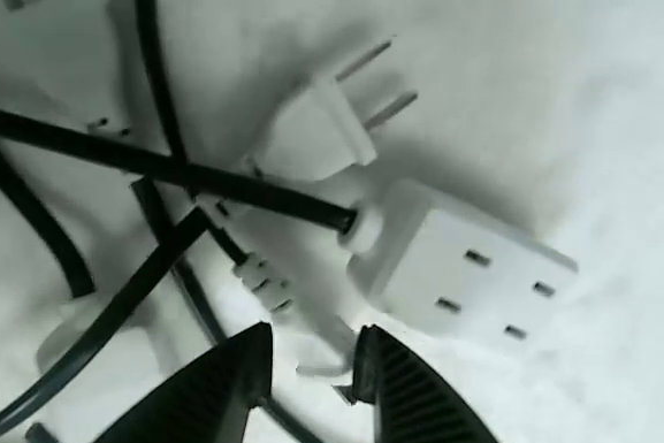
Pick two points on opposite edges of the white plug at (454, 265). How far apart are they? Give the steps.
Real size ≈ 3.1 cm
Opposite edges: (422, 330), (481, 212)
Size in pixels = √((481 - 422)² + (330 - 212)²) = 132 px
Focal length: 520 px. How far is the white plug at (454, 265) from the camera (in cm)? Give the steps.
Depth = focal length · real size / size in pixels = 520 · 3.1 / 132 = 12.2 cm
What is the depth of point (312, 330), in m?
0.13
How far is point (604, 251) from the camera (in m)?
0.14
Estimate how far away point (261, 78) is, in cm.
11.9
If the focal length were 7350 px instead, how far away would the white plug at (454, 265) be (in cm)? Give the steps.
Depth = focal length · real size / size in pixels = 7350 · 3.1 / 132 = 172.6 cm
